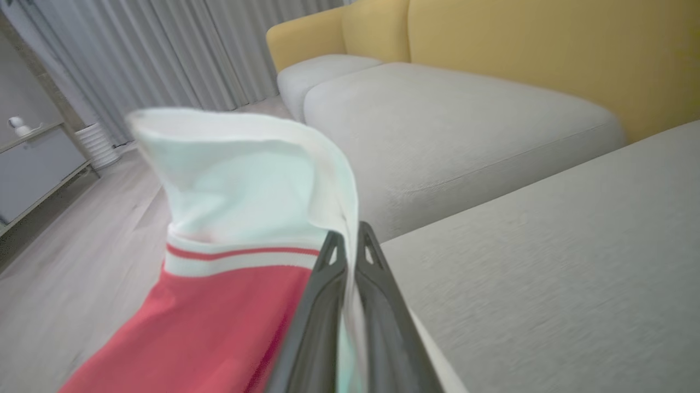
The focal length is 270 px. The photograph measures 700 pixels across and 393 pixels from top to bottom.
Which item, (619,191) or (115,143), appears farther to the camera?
(115,143)

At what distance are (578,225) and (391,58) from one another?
60.52 inches

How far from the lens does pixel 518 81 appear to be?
31.45 inches

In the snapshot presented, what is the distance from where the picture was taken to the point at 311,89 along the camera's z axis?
51.62 inches

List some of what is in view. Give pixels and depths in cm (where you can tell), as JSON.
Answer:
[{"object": "grey sofa cushion", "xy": [547, 262], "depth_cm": 24.0}, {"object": "garment", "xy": [219, 294]}]

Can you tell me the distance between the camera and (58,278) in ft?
3.616

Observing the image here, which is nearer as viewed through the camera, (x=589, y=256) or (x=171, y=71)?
(x=589, y=256)

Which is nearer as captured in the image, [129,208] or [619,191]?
[619,191]

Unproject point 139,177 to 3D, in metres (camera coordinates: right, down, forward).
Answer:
(-1.556, -0.231, 1.925)

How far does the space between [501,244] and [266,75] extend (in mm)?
3411

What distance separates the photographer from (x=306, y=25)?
7.352 ft

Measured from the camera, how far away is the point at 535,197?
1.059 feet

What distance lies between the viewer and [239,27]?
2786mm

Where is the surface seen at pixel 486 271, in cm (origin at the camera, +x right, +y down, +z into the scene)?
(12.9, 5.9, 25.1)

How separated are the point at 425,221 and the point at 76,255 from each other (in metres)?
1.650

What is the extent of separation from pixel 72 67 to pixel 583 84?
406.6 centimetres

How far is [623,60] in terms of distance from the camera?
52.8 cm

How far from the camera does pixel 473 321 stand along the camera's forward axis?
8.45 inches
